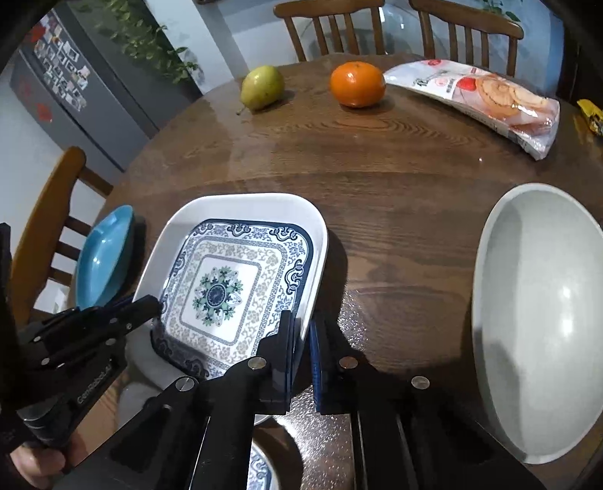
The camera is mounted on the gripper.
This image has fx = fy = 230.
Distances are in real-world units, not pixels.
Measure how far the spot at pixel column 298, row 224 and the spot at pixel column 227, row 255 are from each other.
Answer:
approximately 2.3 inches
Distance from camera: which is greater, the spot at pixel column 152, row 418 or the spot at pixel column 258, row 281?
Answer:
the spot at pixel column 258, row 281
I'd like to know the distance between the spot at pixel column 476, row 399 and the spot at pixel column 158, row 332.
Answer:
approximately 9.1 inches
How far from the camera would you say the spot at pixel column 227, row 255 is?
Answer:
approximately 6.6 inches
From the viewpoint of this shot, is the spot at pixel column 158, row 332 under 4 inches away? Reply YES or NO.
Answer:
NO
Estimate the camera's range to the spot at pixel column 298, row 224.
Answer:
approximately 6.2 inches
